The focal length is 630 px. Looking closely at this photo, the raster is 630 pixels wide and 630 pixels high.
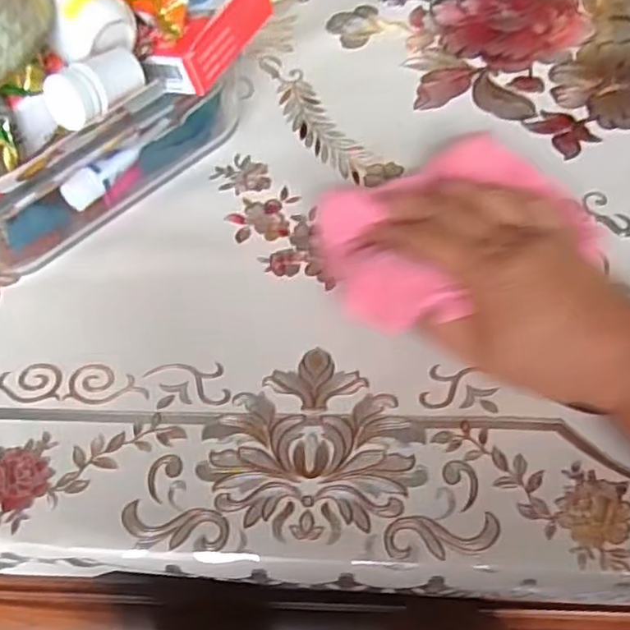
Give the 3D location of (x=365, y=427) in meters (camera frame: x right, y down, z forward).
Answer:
(0.025, 0.059, 0.320)

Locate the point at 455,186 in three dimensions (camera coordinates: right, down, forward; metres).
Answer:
(0.077, -0.066, 0.373)

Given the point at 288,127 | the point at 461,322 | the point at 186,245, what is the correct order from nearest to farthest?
1. the point at 461,322
2. the point at 186,245
3. the point at 288,127

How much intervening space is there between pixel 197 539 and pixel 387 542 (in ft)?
0.297

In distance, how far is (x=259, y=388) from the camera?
0.338 metres

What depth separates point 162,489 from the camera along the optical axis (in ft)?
0.995

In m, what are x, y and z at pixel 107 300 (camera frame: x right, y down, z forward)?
(-0.124, -0.005, 0.381)

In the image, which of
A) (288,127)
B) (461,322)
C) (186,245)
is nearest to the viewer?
(461,322)

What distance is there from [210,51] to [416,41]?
191 mm

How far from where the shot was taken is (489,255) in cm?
32.0

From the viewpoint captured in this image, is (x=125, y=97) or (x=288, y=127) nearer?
(x=125, y=97)

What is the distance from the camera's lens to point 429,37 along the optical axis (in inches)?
19.51

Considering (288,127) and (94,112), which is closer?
(94,112)

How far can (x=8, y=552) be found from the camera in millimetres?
290

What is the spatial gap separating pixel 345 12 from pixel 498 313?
0.987 feet

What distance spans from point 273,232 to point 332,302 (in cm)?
6.4

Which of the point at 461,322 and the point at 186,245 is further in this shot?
the point at 186,245

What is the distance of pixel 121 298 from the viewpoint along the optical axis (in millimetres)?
381

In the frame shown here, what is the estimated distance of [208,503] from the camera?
0.978 ft

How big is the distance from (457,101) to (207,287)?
21.2 centimetres

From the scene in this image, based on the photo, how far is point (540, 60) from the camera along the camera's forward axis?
0.479 metres

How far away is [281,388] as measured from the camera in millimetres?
337

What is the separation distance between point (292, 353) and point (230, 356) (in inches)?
1.34
